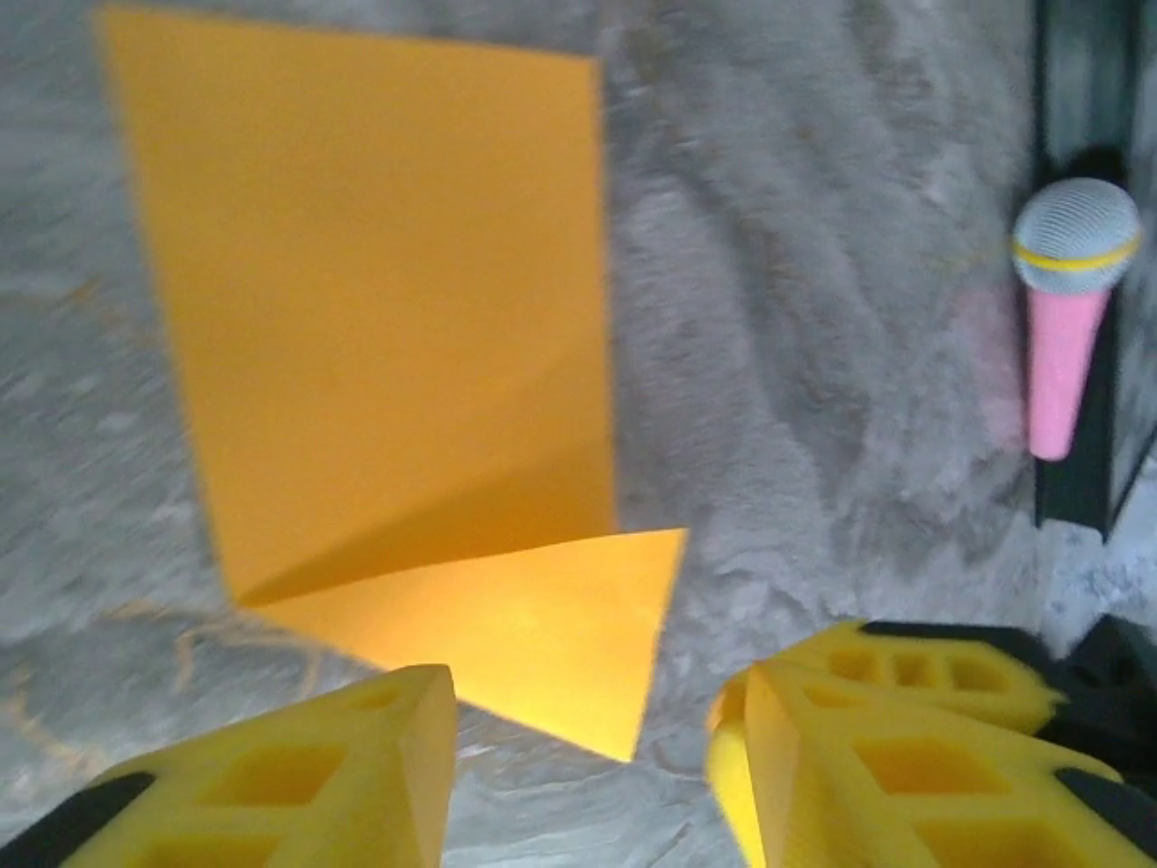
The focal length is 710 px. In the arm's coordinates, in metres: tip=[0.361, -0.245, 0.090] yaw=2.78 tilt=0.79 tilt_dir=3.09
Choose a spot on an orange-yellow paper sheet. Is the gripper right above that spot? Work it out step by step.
Orange-yellow paper sheet: pixel (371, 208)
Going straight down, the gripper lands at: (345, 546)
Gap right in the image ≈ 0.010 m
Gap up in the image ≈ 0.067 m
Image right, in the arm's axes = (cos(yaw), sin(yaw)) = (cos(2.78), sin(2.78)) = (-0.935, 0.354)
Image up, in the arm's axes = (-sin(yaw), cos(yaw)) = (-0.354, -0.935)
Move = gap right × image right + gap up × image up = 0.010 × (-0.935, 0.354) + 0.067 × (-0.354, -0.935) = (-0.033, -0.059) m
Target = tip + move = (0.361, -0.245) + (-0.033, -0.059) = (0.328, -0.304) m
Distance to move = √((-0.033)² + (-0.059)²) = 0.068 m
Lined up (within 0.02 m)? 0.068 ≥ 0.02, so no
